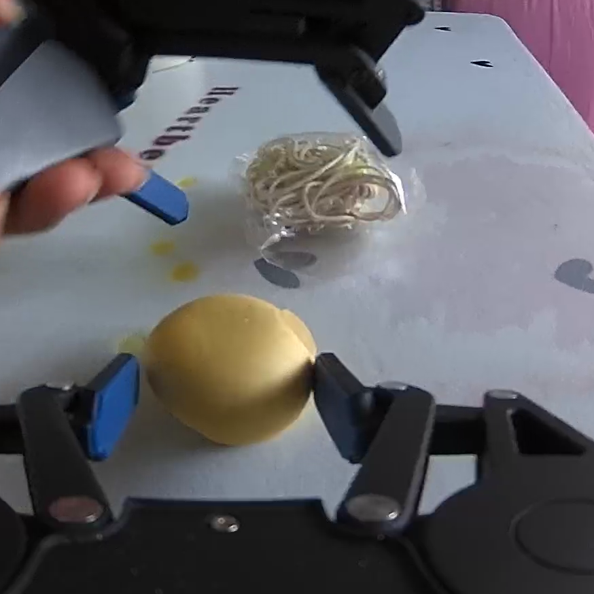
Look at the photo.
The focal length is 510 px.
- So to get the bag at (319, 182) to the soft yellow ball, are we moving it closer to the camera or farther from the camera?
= closer
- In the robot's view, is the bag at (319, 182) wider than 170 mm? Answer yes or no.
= no
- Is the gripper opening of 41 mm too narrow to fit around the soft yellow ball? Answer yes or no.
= yes
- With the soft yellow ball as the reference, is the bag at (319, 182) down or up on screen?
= up
